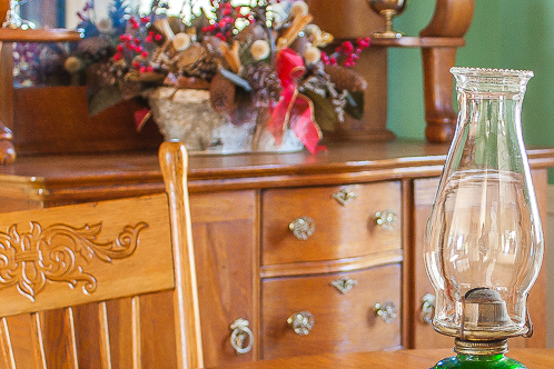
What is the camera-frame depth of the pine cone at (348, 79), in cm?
274.2
